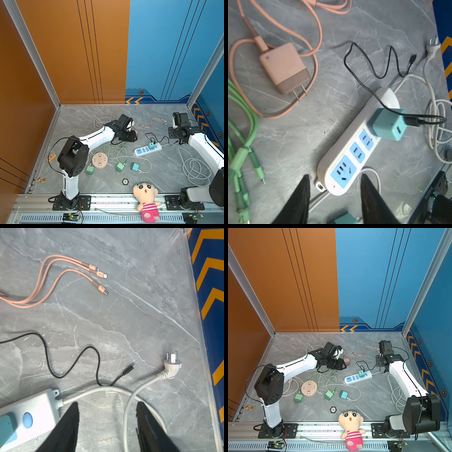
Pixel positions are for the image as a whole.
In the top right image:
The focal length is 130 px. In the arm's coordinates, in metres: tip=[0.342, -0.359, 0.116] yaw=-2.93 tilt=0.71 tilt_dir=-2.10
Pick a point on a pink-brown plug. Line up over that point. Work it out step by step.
Pink-brown plug: pixel (285, 67)
Spot straight below the gripper: (301, 149)
Error right in the picture ≈ -0.028 m
Error up in the picture ≈ 0.096 m
Picture right, in the arm's axes = (cos(yaw), sin(yaw)) = (cos(-2.93), sin(-2.93)) = (-0.978, -0.210)
Picture up, in the arm's axes = (-sin(yaw), cos(yaw)) = (0.210, -0.978)
Move = error right × picture right + error up × picture up = -0.028 × (-0.978, -0.210) + 0.096 × (0.210, -0.978) = (0.048, -0.088) m
New position = tip + move = (0.342, -0.359) + (0.048, -0.088) = (0.390, -0.447) m
Length of the move = √(0.048² + (-0.088)²) = 0.100 m
Lined up already (within 0.02 m)? 0.100 ≥ 0.02, so no
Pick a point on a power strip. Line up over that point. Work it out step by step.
Power strip: pixel (357, 153)
Spot straight below the gripper: (301, 149)
Error right in the picture ≈ 0.078 m
Error up in the picture ≈ -0.010 m
Picture right, in the arm's axes = (cos(yaw), sin(yaw)) = (cos(-2.93), sin(-2.93)) = (-0.978, -0.210)
Picture up, in the arm's axes = (-sin(yaw), cos(yaw)) = (0.210, -0.978)
Move = error right × picture right + error up × picture up = 0.078 × (-0.978, -0.210) + (-0.010) × (0.210, -0.978) = (-0.078, -0.007) m
New position = tip + move = (0.342, -0.359) + (-0.078, -0.007) = (0.264, -0.366) m
Length of the move = √((-0.078)² + (-0.007)²) = 0.078 m
Lined up already (within 0.02 m)? 0.078 ≥ 0.02, so no
